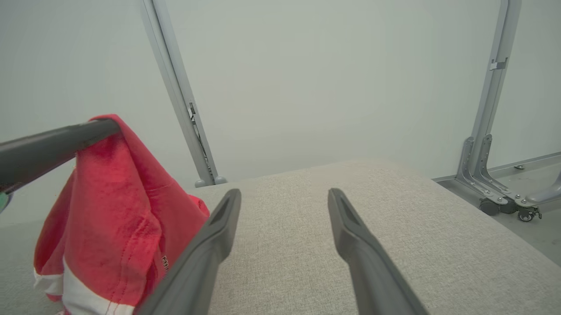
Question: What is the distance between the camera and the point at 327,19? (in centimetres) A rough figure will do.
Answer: 59 cm.

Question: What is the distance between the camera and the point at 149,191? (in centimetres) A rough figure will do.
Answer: 18 cm.

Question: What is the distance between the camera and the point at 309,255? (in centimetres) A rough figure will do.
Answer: 24 cm.

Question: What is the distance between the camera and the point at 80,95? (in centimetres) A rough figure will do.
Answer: 60 cm.

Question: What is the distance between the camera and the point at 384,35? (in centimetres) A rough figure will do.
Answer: 62 cm.

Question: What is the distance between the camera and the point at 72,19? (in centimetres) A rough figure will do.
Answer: 52 cm.

